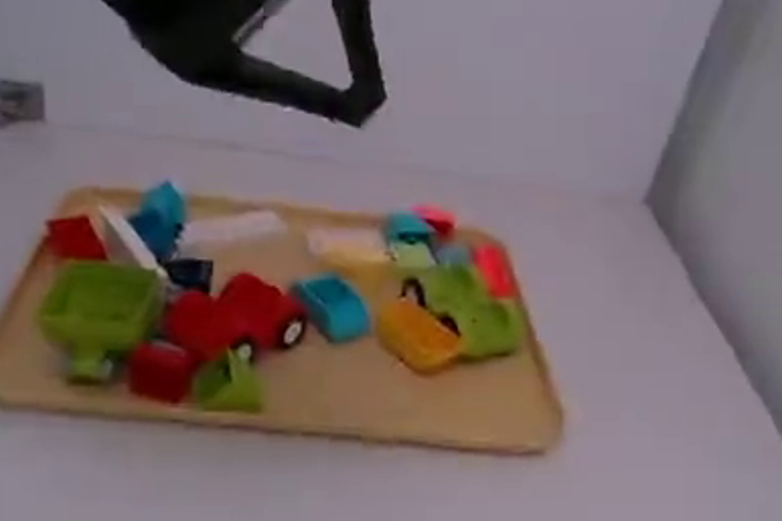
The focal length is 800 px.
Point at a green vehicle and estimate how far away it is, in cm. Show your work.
Location: (100, 309)
Edge pixels: (69, 375), (124, 265)
Size in pixels = √((124 - 69)² + (375 - 265)²) = 123 px
Real size ≈ 8.2 cm
Distance from the camera = focal length · real size / size in pixels = 800 · 8.2 / 123 = 53.3 cm
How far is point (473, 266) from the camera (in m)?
0.63
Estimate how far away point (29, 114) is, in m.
0.80
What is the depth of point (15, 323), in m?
0.54
